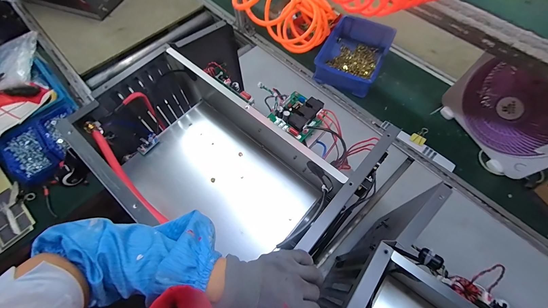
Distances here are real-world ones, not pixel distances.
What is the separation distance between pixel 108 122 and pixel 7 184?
530mm

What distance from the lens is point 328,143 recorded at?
0.544 m

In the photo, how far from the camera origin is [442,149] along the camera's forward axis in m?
0.793

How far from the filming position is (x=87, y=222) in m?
0.327

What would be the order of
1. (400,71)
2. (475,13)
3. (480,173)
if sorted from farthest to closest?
(400,71), (480,173), (475,13)

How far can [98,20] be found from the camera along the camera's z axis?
113.2 cm

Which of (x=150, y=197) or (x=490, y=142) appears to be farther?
(x=490, y=142)

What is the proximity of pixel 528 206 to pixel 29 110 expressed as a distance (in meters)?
1.537

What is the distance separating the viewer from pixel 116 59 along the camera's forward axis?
3.361ft

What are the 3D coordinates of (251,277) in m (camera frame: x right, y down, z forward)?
(-0.028, 0.156, 0.306)

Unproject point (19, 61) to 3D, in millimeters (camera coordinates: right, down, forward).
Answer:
(-872, -316, 831)

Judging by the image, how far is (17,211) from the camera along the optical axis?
705mm

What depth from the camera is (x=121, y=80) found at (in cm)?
52.8

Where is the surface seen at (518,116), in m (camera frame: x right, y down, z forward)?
(0.628, -0.095, 0.622)

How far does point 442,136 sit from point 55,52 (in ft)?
5.228

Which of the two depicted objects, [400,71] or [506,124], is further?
[400,71]

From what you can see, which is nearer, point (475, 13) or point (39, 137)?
point (475, 13)

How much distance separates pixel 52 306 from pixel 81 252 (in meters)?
0.058

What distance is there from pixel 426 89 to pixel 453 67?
0.563 feet

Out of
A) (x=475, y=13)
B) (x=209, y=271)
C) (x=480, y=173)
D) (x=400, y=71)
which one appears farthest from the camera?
(x=400, y=71)

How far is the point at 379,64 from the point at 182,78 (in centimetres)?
64.4

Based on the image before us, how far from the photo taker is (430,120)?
2.713ft

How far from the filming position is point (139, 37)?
1.098 meters
